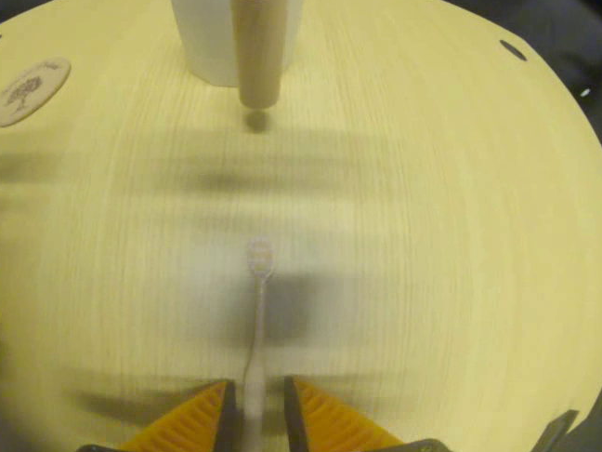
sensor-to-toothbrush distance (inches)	5
